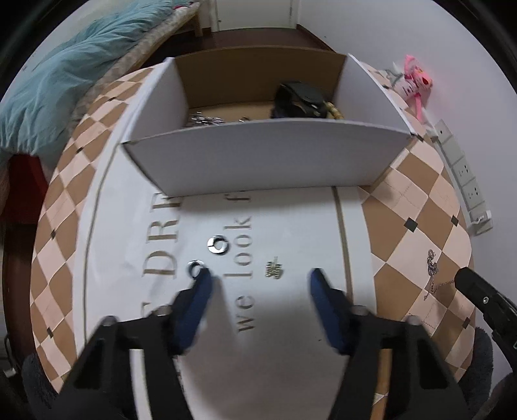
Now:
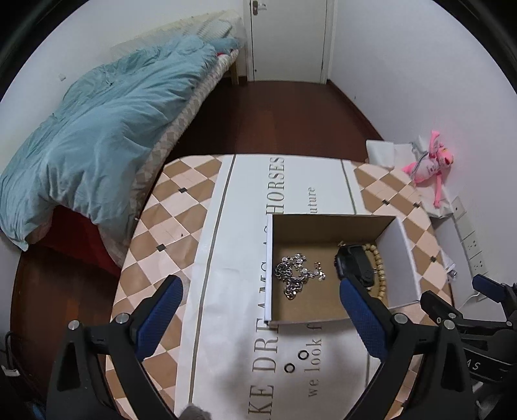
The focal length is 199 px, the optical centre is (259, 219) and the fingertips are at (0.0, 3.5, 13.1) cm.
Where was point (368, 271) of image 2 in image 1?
[308, 93]
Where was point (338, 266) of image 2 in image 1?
[275, 116]
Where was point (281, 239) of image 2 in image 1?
[194, 99]
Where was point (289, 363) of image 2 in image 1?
[196, 260]
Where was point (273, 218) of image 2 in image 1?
[176, 61]
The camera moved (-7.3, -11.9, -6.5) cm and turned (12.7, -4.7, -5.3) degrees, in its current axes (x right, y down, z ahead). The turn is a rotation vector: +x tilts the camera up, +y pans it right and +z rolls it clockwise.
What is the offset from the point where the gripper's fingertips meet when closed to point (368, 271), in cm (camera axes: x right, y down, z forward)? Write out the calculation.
Match in image 1: (308, 93)
Lens distortion: too large to triangulate
Depth ≈ 20.0 cm
Right of the camera ≈ 12.6 cm
Down from the camera ≈ 5.9 cm
From the fingertips = (right, down, depth) − fingertips = (12.6, 5.9, 20.0) − (0.0, 3.5, 13.1) = (12.6, 2.4, 6.9) cm
Is that point where the fingertips would close? no
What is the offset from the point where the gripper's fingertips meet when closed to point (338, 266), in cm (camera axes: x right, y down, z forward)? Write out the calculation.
Match in image 1: (275, 116)
Lens distortion: too large to triangulate
Depth ≈ 25.2 cm
Right of the camera ≈ 10.8 cm
Down from the camera ≈ 6.4 cm
From the fingertips = (right, down, depth) − fingertips = (10.8, 6.4, 25.2) − (0.0, 3.5, 13.1) = (10.8, 2.9, 12.1) cm
Is that point where the fingertips would close? no
